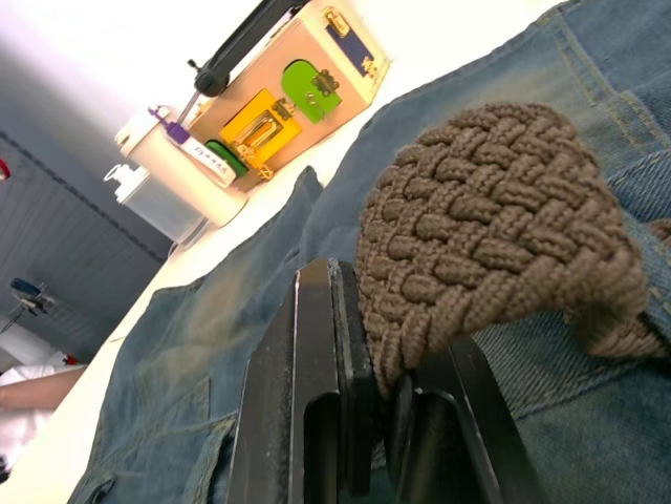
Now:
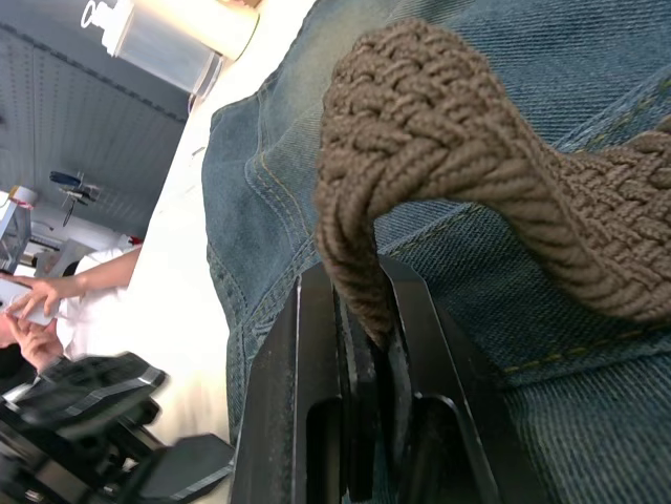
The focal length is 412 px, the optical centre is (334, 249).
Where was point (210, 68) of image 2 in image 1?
[197, 227]
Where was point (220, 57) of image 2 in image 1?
[208, 220]
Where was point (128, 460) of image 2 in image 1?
out of view
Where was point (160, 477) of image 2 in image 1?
out of view
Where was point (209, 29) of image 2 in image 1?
[204, 201]
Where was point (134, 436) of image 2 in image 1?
out of view
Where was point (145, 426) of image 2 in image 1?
out of view
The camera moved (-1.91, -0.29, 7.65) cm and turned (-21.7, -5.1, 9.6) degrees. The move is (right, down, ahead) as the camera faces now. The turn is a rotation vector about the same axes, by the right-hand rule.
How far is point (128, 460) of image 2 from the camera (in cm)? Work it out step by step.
Match in image 1: out of view, so can't triangulate
Depth ≈ 19.5 cm
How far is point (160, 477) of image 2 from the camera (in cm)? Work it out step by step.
Match in image 1: out of view, so can't triangulate
Depth ≈ 17.1 cm
